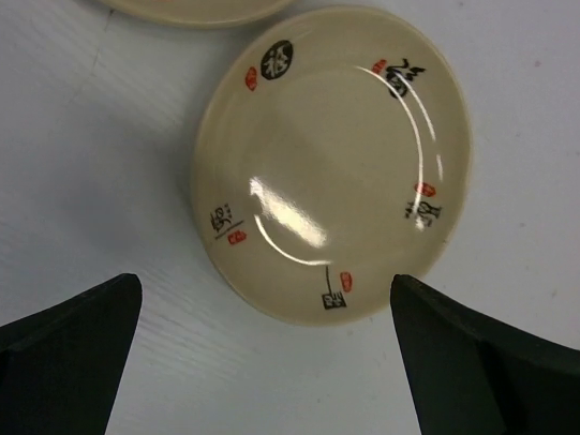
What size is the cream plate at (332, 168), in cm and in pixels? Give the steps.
Physical size: about 15.1 cm
Edges: (309, 324), (352, 7)
Apparent size = sqrt((352 - 309)^2 + (324 - 7)^2) = 320 px
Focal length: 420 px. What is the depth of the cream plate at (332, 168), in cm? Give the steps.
Depth = focal length * physical size / apparent size = 420 * 15.1 / 320 = 19.8 cm
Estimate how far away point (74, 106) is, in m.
0.16
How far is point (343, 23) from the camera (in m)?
0.18
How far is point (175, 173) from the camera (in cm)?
18.3
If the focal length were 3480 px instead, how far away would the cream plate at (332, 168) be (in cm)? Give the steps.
Depth = focal length * physical size / apparent size = 3480 * 15.1 / 320 = 164.2 cm
